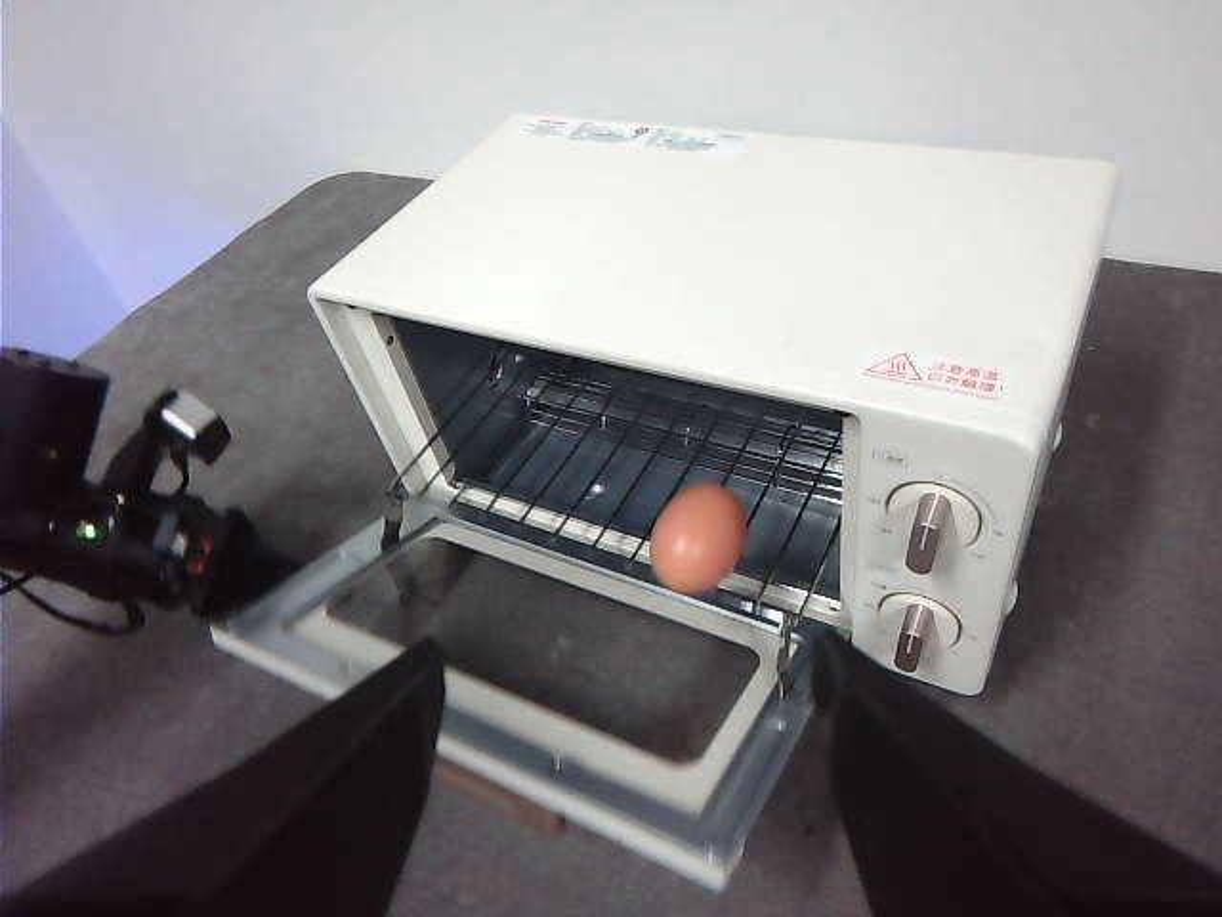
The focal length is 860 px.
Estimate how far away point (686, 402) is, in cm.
60.1
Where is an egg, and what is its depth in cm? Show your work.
Position in the image: (697, 539)
Opposite edges: (672, 589), (723, 488)
Size in the image = √((723 - 672)² + (589 - 488)²) = 113 px
Actual size ≈ 5.8 cm
Distance from the camera = focal length · actual size / size in the image = 860 · 5.8 / 113 = 44.1 cm
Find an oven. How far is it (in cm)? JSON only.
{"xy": [617, 316], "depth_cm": 39.1}
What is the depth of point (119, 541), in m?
0.470
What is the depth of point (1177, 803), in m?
0.401
